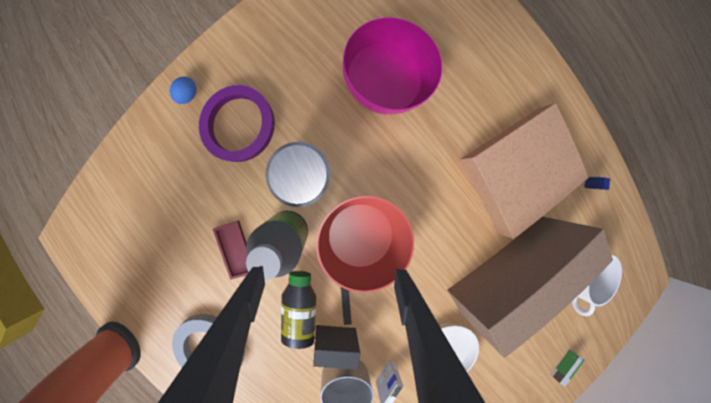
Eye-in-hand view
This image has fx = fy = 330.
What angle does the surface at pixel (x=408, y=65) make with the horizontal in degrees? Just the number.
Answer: 0
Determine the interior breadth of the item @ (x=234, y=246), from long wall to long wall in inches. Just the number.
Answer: 1.2
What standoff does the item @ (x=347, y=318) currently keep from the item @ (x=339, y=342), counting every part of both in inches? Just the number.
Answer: 0.2
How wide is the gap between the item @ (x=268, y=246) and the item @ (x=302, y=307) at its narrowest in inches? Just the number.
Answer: 1.0
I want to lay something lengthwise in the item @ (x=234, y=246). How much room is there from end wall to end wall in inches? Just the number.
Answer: 2.7
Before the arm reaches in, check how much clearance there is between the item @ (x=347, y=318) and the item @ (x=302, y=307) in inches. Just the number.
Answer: 1.4
